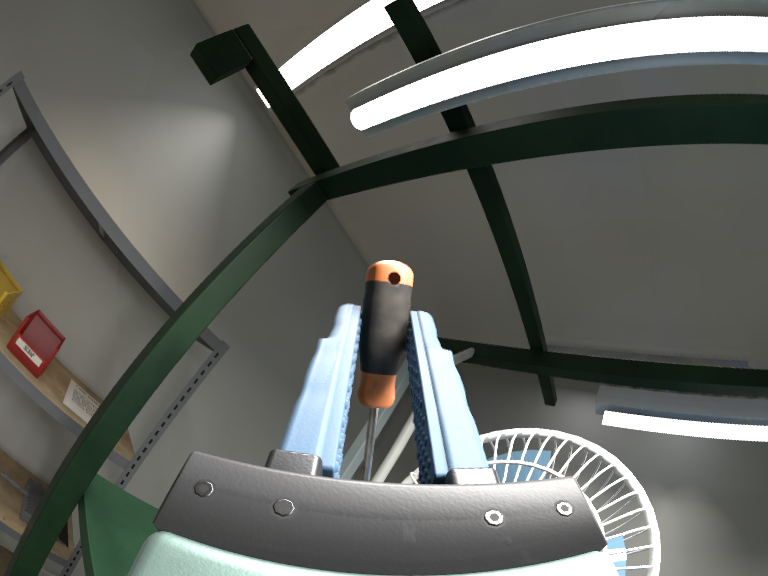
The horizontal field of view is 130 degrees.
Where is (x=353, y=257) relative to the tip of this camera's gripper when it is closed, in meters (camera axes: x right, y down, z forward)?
(-0.186, -0.203, 1.889)

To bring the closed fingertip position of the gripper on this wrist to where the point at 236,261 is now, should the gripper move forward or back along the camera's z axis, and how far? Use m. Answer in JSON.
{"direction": "forward", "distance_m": 0.212}

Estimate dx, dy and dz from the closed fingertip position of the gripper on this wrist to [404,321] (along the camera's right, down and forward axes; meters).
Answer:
(0.010, -0.002, -0.010)

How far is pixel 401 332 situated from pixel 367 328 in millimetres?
16

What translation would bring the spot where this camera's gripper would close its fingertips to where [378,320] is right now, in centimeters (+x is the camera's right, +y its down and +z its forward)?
(-0.2, -0.3, -1.4)

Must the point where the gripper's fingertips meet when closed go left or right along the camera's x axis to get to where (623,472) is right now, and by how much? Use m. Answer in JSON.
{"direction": "right", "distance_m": 0.159}

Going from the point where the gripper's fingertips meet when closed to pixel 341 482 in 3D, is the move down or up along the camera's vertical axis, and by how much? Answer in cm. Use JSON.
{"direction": "down", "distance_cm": 1.8}

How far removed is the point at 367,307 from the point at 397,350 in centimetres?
2.4

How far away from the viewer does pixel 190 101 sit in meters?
1.252

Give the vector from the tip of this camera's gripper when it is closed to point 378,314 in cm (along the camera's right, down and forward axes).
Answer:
(-0.2, -0.5, -1.3)

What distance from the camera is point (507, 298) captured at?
5.528ft

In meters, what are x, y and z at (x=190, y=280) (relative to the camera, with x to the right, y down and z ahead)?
(-0.862, -0.033, 1.345)

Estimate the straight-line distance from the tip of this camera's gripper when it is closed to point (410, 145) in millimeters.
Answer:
266

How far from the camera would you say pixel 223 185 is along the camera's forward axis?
143.4 centimetres

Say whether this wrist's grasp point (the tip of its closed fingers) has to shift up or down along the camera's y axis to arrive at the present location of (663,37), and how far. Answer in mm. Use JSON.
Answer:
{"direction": "up", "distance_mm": 172}

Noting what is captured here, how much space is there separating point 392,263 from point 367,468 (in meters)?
0.103

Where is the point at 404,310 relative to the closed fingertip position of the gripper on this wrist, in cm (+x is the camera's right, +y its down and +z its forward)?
(1.0, -0.7, -1.0)

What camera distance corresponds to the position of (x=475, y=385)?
223.5 centimetres

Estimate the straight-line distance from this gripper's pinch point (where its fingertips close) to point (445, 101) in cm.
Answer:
21.8

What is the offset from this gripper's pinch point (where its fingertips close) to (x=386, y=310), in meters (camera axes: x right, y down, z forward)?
(0.001, -0.007, -0.013)
